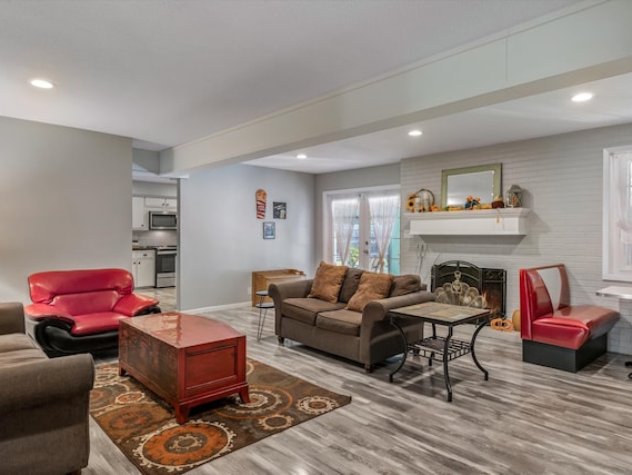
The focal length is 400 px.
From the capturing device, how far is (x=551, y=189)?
192 inches

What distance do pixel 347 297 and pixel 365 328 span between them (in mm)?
974

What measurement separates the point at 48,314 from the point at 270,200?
4.34 metres

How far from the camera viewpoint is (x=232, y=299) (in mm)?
6830

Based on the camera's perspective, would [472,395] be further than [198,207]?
No

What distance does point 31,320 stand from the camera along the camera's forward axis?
361 cm

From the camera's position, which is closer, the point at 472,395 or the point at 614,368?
the point at 472,395

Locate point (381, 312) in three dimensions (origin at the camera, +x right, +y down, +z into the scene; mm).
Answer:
(575, 653, 3484)

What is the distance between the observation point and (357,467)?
2.19 m

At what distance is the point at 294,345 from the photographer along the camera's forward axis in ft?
15.0

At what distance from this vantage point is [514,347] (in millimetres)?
4459

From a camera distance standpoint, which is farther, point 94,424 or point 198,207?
point 198,207

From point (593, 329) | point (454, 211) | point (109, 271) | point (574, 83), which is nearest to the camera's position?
point (574, 83)

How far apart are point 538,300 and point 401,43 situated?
2891mm

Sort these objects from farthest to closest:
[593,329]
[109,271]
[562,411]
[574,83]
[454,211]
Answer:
[454,211], [109,271], [593,329], [562,411], [574,83]

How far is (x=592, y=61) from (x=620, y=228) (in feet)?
10.5

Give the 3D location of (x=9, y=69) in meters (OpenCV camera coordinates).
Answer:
(-2.33, -1.28, 3.03)

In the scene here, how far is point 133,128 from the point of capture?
15.3 feet

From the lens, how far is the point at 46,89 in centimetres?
346

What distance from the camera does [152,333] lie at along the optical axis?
3068 mm

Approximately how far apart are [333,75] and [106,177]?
11.3 ft

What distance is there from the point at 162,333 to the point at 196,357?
511 mm

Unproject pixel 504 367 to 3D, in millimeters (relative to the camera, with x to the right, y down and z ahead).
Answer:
(1818, 1251, 3817)
